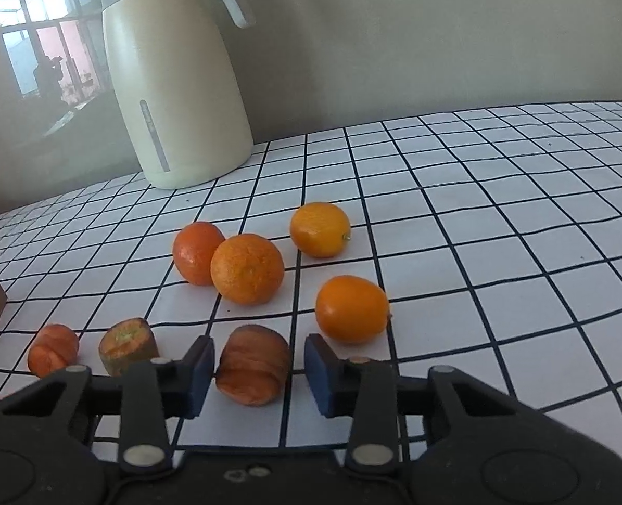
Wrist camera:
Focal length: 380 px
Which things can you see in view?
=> I can see small orange fruits, short reddish and orange-brown chunks, a cream jug, a grid-patterned table surface and a black gripper.
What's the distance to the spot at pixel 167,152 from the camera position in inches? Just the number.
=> 14.5
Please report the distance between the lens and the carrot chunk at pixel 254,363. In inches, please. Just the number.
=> 5.2
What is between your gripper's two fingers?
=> A reddish-brown chunk is between the two fingers.
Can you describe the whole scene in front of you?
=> I see a table with a white surface crossed by dark grid lines, with several small round orange fruits and a few short reddish or orange-brown chunks on it. A cream-coloured jug stands at the back near a plain wall. My black gripper is at the bottom of the view, with one of the chunks between its fingers.
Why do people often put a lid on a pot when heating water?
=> A lid keeps heat in, so the water boils faster.
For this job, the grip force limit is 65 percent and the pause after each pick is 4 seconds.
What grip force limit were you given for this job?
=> 65 percent
